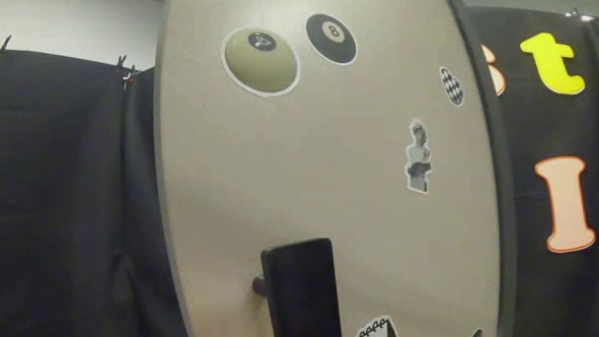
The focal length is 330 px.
Input: distance from camera to the spot at column 107, row 164?
Output: Around 46.0 centimeters.
Input: distance from camera to the spot at column 528, row 79?
Output: Around 31.3 centimeters.
Input: distance from camera to the spot at column 472, row 95?
Output: Around 13.6 centimeters.
Input: distance from camera to the spot at column 536, row 333?
Output: Around 25.2 centimeters.
Input: distance from camera to the spot at column 146, row 122?
Output: Around 49.3 centimeters.
Input: distance from camera to the spot at column 484, row 256?
Output: Around 12.5 centimeters.
Input: Depth estimate for the spot at column 81, row 145, please.
Output: Around 43.7 centimeters.
